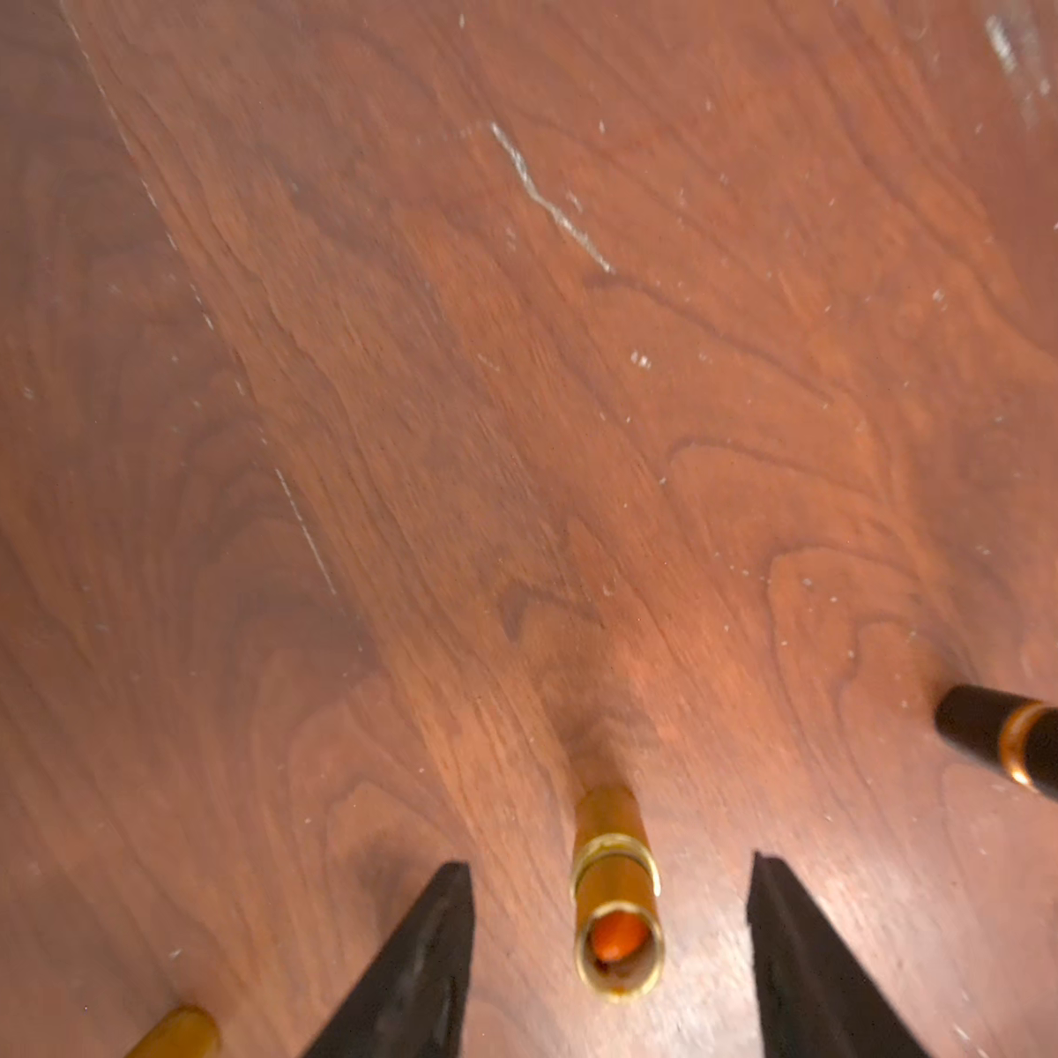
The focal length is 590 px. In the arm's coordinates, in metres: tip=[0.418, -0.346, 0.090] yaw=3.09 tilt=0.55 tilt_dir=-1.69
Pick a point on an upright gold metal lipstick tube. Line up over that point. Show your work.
Upright gold metal lipstick tube: pixel (614, 901)
Where the gripper would land: (608, 759)
Offset right in the image: about 0.000 m
Offset up in the image: about -0.011 m
Image right, in the arm's axes = (cos(yaw), sin(yaw)) = (cos(3.09), sin(3.09)) = (-0.999, 0.052)
Image up, in the arm's axes = (-sin(yaw), cos(yaw)) = (-0.052, -0.999)
Move = offset right * image right + offset up * image up = 0.000 * (-0.999, 0.052) + (-0.011) * (-0.052, -0.999) = (0.001, 0.011) m
New position = tip + move = (0.418, -0.346) + (0.001, 0.011) = (0.419, -0.335) m
Length of the move = sqrt(0.001^2 + 0.011^2) = 0.011 m
Lined up before moving (within 0.02 m)? 0.011 < 0.02, so yes
